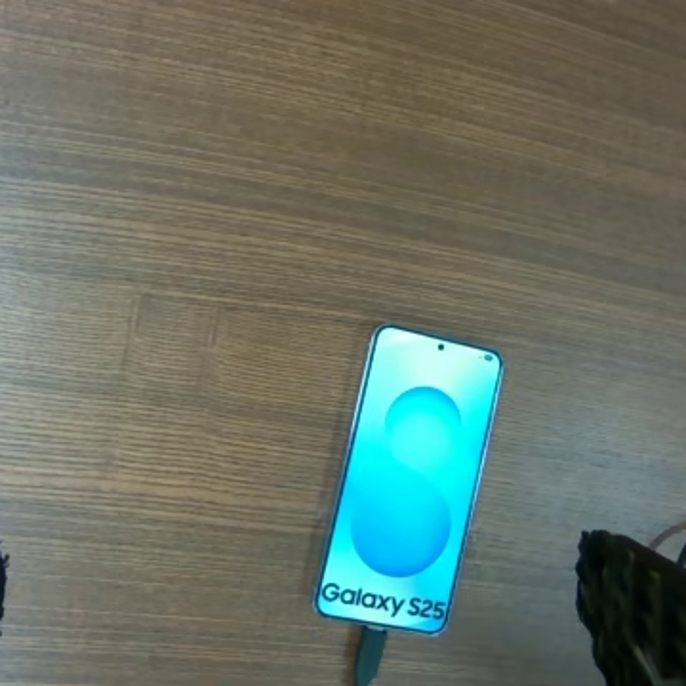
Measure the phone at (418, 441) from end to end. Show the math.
True size ~ 14.6 cm
Edge pixels: (376, 626), (442, 338)
Size in pixels = sqrt((442 - 376)**2 + (626 - 338)**2) = 295 px
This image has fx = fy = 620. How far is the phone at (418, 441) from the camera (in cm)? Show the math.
Distance = focal length * true size / size in pixels = 620 * 14.6 / 295 = 30.7 cm
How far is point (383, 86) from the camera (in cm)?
31.8
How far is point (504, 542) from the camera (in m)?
0.325
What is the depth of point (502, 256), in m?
0.328
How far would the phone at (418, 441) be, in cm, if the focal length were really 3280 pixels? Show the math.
Distance = focal length * true size / size in pixels = 3280 * 14.6 / 295 = 162.3 cm
